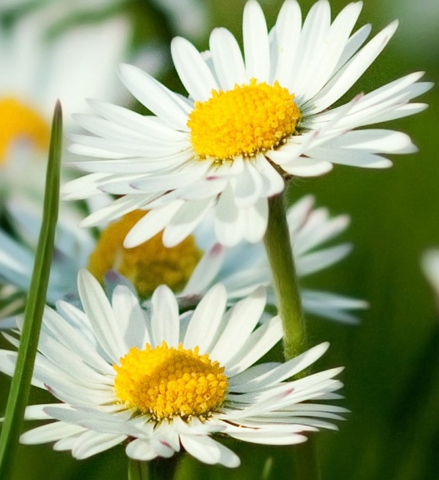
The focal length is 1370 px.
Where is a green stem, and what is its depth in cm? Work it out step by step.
Location: (285, 278)
Opposite edges: (272, 197), (295, 355)
Span in the image = sqrt((295 - 272)^2 + (355 - 197)^2) = 160 px
Physical span: about 1.0 cm
Distance from the camera = focal length * physical span / span in the image = 1370 * 1.0 / 160 = 8.6 cm
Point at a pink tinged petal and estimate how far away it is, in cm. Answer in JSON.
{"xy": [137, 122], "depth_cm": 10.3}
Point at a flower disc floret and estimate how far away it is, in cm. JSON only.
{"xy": [169, 382], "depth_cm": 9.2}
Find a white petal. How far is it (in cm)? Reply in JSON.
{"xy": [100, 315], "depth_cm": 9.6}
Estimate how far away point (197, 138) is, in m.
0.099
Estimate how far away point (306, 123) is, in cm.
9.8
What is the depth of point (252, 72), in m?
0.106
